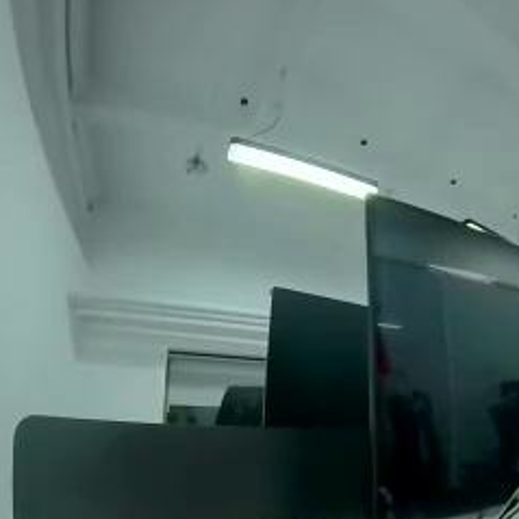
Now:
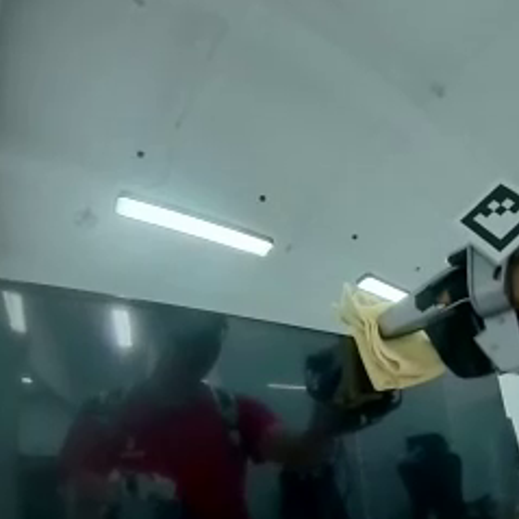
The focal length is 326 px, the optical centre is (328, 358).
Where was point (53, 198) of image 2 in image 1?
[158, 148]
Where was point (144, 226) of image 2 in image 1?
[254, 172]
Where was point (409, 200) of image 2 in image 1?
[513, 147]
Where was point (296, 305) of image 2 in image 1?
hidden
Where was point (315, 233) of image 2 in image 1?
[416, 178]
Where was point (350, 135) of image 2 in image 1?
[457, 80]
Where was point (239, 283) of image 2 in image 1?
[337, 227]
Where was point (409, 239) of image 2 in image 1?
[510, 187]
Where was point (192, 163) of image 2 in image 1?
[297, 110]
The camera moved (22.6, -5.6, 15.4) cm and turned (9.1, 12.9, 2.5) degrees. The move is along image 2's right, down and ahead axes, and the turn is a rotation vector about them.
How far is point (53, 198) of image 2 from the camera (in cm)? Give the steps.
In image 1: (158, 148)
Lens distortion: too large to triangulate
Depth ≈ 220.6 cm
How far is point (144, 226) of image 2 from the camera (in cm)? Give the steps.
In image 1: (254, 172)
Lens distortion: too large to triangulate
Depth ≈ 274.5 cm
